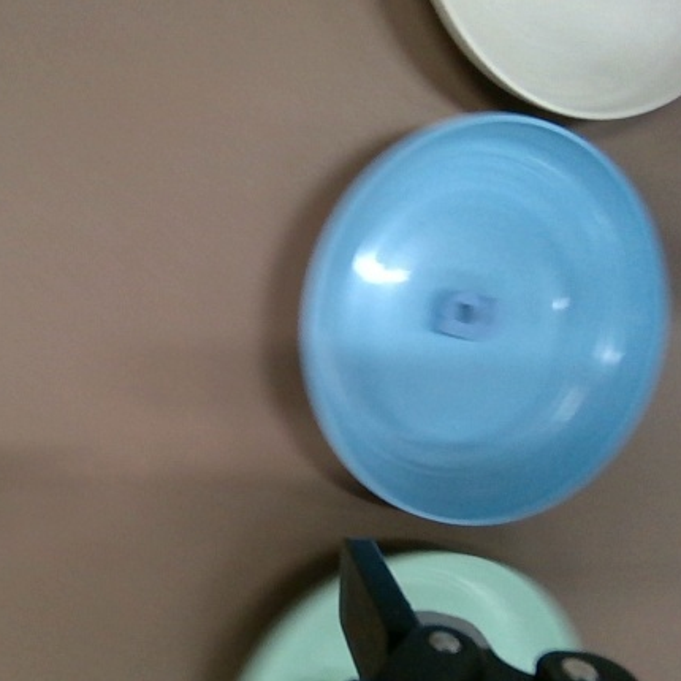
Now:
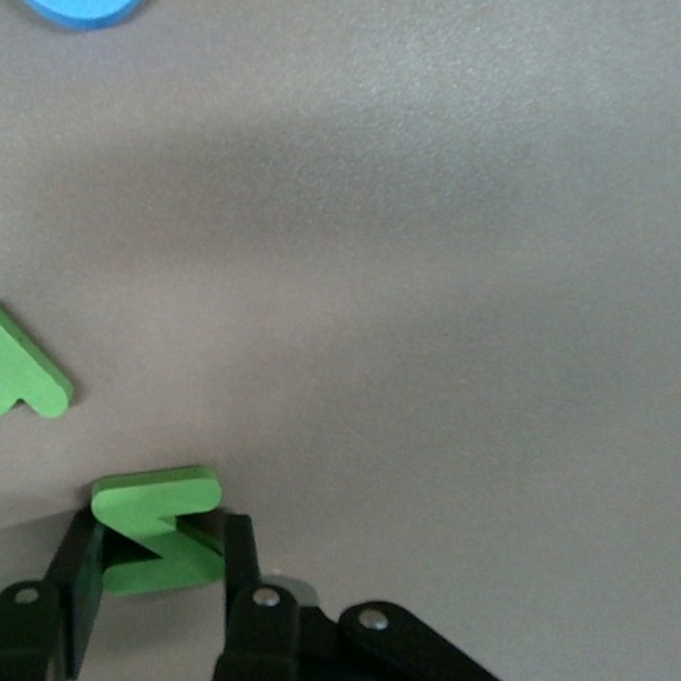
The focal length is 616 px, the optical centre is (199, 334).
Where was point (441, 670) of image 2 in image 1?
on the gripper
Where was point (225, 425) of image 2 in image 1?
out of view
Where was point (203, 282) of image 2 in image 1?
out of view
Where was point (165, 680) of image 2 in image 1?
out of view
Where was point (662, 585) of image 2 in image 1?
out of view
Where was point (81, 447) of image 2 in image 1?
out of view
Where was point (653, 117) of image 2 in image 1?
out of view
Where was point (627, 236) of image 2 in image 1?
out of view
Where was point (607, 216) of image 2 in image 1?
out of view
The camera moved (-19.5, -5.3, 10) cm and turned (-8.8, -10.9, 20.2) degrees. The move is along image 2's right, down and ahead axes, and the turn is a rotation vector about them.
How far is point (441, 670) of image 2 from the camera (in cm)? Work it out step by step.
Match in image 1: it moves with the camera, so can't triangulate
Estimated depth ≈ 9.5 cm
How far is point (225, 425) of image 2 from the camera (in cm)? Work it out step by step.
Match in image 1: out of view, so can't triangulate
Estimated depth ≈ 15.6 cm
